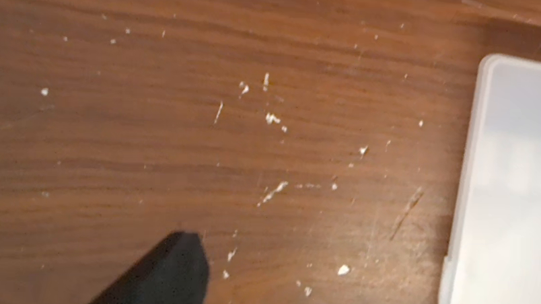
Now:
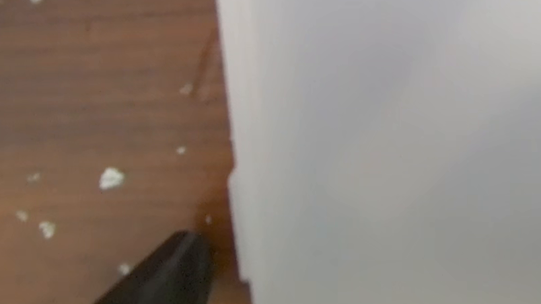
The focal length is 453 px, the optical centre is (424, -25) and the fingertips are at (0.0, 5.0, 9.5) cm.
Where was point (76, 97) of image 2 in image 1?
[338, 231]
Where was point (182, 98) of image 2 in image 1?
[383, 237]
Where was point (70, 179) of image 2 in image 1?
[325, 268]
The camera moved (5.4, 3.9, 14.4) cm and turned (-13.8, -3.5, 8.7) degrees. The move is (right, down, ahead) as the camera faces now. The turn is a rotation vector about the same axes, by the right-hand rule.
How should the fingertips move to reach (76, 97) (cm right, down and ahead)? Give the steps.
Match in image 1: (338, 231)
Lens distortion: small
Without the rotation = (338, 231) rotated by (13.8, 3.5, -8.7) degrees = (401, 108)
Parallax in x = 401 - 76 = 325 px
Pixels from centre = 401 - 424 = -23 px
Depth = (focal length * move right - pixels from centre * move ahead) / parallax = (453 * 5.4 - (-23) * 14.4) / 325 = (2446.2 - (-331.2)) / 325 = 2777.4 / 325 = 8.5 cm
Right of the camera ~ -6.6 cm
Down from the camera ~ 2.1 cm
Offset = (right, down, depth) - fingertips = (-6.6, 2.1, 8.5) - (0.0, 5.0, 9.5) = (-6.6, -2.9, -1.0) cm
Between the fingers? no
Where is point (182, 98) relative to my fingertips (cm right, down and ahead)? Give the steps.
Match in image 1: (383, 237)
Lens distortion: small
Without the rotation = (383, 237) rotated by (13.8, 3.5, -8.7) degrees = (442, 108)
Parallax in x = 442 - 182 = 260 px
Pixels from centre = 442 - 424 = 18 px
Depth = (focal length * move right - pixels from centre * move ahead) / parallax = (453 * 5.4 - 18 * 14.4) / 260 = (2446.2 - 259.2) / 260 = 2187 / 260 = 8.4 cm
Right of the camera ~ -4.5 cm
Down from the camera ~ 2.1 cm
Offset = (right, down, depth) - fingertips = (-4.5, 2.1, 8.4) - (0.0, 5.0, 9.5) = (-4.5, -2.9, -1.1) cm
Between the fingers? no
